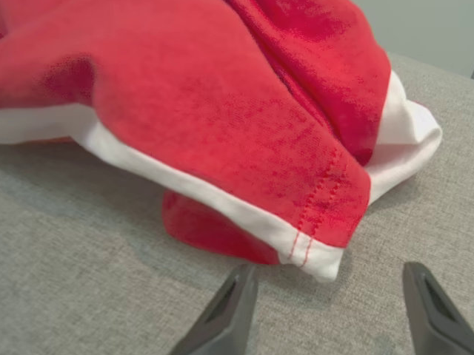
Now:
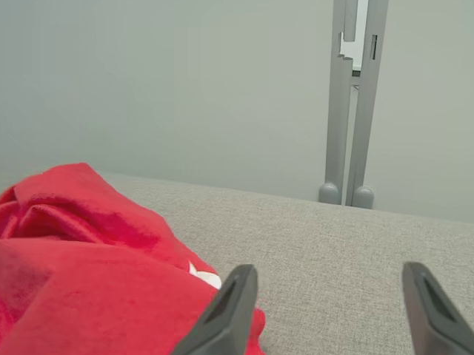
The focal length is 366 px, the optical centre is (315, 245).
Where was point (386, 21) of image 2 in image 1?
out of view
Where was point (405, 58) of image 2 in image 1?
out of view
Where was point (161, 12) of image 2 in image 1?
out of view
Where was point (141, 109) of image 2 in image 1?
out of view
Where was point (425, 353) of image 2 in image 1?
on the gripper
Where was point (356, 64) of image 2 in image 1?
out of view
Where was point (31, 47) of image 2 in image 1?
out of view
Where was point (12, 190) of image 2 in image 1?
out of view
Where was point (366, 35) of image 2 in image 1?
out of view
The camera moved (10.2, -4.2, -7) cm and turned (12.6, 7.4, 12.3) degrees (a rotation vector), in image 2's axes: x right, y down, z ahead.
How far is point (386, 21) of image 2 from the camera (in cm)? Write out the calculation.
Match in image 1: out of view, so can't triangulate
Depth by eye ≈ 56.2 cm
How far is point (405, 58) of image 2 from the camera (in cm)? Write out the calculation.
Match in image 1: out of view, so can't triangulate
Depth by eye ≈ 58.4 cm
